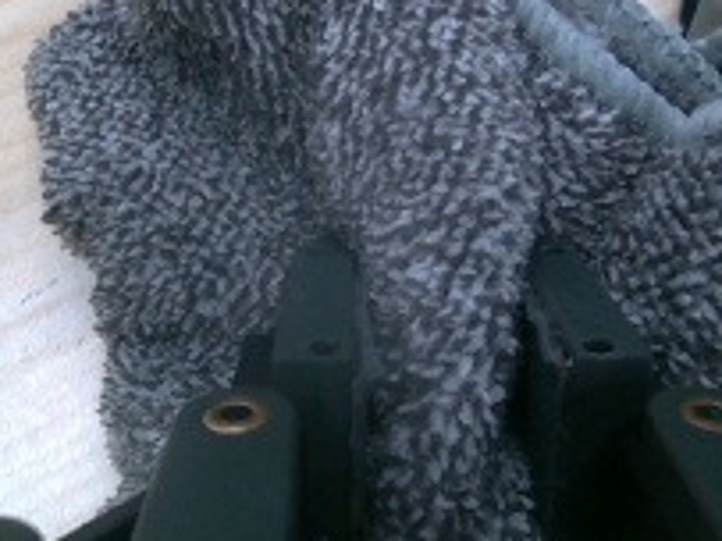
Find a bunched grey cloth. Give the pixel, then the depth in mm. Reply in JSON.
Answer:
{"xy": [382, 154], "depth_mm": 85}

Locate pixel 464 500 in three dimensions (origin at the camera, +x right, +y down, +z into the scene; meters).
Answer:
(0.010, 0.022, 0.074)

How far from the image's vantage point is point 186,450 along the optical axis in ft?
0.205

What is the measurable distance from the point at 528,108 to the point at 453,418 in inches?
1.35

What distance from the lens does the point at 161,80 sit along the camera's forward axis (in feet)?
0.344

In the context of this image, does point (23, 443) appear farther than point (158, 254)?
Yes

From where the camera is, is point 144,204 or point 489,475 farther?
point 144,204

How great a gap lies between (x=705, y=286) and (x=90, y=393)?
91 mm

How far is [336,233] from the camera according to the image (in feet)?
0.306

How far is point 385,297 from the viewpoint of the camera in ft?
0.267

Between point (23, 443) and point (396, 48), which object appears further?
point (23, 443)

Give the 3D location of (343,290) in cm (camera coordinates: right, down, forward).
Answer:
(-0.2, 0.2, 8.2)

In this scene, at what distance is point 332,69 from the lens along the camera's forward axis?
0.291 ft

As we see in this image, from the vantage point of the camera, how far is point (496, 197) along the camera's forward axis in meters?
0.079

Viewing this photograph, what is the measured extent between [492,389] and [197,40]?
0.057 m

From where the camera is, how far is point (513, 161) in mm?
80

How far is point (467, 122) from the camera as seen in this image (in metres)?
0.081

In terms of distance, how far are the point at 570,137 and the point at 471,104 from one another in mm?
16
